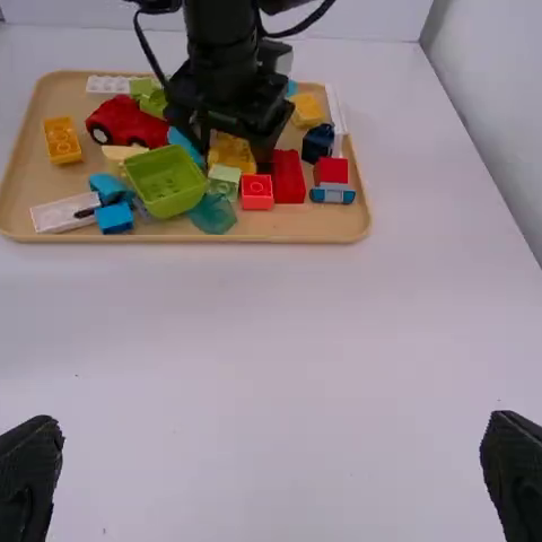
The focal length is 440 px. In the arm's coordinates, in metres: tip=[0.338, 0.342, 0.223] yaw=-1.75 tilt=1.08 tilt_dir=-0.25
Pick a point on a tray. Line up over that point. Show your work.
Tray: at (305, 229)
Spot straight below the gripper: below the image
Gap right in the image: about 0.065 m
Gap up in the image: about 0.284 m
Image right, in the arm's axes = (cos(yaw), sin(yaw)) = (cos(-1.75), sin(-1.75)) = (-0.178, -0.984)
Image up, in the arm's axes = (-sin(yaw), cos(yaw)) = (0.984, -0.178)
Move = gap right * image right + gap up * image up = 0.065 * (-0.178, -0.984) + 0.284 * (0.984, -0.178) = (0.268, -0.115) m
New position = tip + move = (0.338, 0.342) + (0.268, -0.115) = (0.606, 0.227) m
Length of the move = sqrt(0.268^2 + (-0.115)^2) = 0.292 m
Lined up before the move (within 0.02 m)? 0.292 >= 0.02, so no
